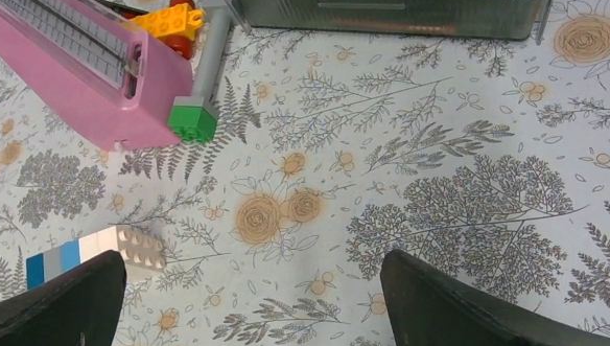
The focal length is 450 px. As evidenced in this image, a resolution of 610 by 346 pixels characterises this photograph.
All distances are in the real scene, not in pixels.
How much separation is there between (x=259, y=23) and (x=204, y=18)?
6.4 centimetres

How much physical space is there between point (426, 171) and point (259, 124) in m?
0.15

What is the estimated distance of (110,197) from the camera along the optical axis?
17.17 inches

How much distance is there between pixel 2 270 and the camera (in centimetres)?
44.7

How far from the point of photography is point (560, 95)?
0.35 metres

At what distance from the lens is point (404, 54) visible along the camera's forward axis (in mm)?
395

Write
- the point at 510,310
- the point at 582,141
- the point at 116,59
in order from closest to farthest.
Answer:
the point at 510,310, the point at 582,141, the point at 116,59

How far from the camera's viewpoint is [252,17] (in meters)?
0.43

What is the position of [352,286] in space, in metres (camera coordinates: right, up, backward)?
(0.035, -0.087, -0.343)

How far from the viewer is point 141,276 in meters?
0.38

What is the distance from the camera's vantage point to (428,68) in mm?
385

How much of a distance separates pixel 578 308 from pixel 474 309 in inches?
10.11

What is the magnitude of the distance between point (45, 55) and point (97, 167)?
159 mm

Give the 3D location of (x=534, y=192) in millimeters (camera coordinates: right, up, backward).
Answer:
(158, -15, -332)

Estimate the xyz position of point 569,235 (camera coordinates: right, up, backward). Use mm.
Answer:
(174, -42, -317)

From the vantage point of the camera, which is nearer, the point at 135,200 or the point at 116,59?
the point at 116,59

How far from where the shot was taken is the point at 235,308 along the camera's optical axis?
363 millimetres

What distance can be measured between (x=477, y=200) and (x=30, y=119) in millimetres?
486

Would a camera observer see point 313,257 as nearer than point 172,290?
Yes

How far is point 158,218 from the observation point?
1.351 feet

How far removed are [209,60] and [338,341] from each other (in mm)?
275

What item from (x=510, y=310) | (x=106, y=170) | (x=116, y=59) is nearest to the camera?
(x=510, y=310)

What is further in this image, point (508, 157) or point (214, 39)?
point (214, 39)
